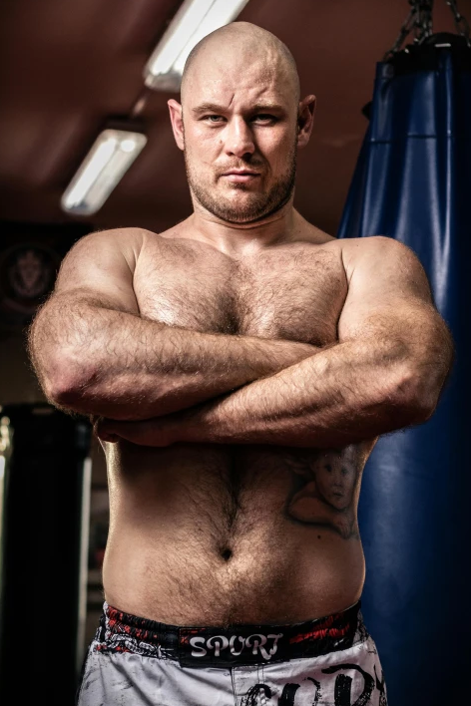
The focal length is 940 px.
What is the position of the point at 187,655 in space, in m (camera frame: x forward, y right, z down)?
(1.50, -0.08, 0.48)

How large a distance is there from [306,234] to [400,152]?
0.66 m

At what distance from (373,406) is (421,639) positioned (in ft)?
3.26

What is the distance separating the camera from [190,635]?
1501 millimetres

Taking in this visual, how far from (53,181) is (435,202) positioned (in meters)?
3.86

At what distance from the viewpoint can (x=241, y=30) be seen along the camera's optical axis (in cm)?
177

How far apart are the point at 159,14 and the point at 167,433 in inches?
101

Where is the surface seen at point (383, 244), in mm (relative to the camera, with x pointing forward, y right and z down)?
(1732, 274, -200)

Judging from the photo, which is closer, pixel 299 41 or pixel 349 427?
pixel 349 427

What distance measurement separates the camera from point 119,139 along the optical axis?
4772mm

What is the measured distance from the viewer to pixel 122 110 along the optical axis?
15.1 ft

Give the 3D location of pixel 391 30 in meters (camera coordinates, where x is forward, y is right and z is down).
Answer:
(3.69, 0.62, -1.27)

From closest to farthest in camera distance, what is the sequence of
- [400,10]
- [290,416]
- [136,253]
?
[290,416], [136,253], [400,10]

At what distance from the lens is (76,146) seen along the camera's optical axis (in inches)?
201

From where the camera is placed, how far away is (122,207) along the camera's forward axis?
247 inches

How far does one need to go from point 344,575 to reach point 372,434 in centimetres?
26

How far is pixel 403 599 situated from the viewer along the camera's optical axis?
2.22 m

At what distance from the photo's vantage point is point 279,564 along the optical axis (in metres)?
1.52

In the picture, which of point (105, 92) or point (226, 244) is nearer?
point (226, 244)

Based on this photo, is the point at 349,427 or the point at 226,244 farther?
the point at 226,244

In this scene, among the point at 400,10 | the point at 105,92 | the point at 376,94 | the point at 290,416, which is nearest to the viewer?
the point at 290,416

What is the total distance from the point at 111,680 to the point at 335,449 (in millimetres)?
534

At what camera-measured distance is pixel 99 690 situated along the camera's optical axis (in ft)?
5.08
